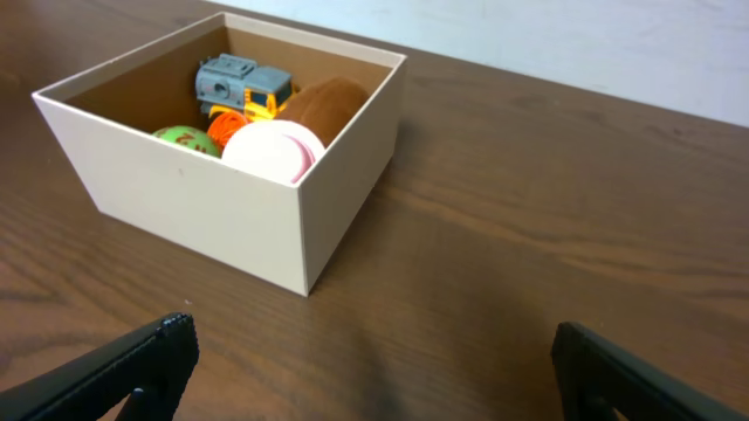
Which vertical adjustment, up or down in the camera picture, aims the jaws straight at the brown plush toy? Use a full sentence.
To point straight at the brown plush toy, the robot's hand shifts in its camera picture up.
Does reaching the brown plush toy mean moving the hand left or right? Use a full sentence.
To line up with the brown plush toy, the gripper must shift left.
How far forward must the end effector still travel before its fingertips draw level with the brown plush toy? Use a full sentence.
Along the gripper's pointing direction, the brown plush toy lies ahead of the fingertips by 21.8 cm.
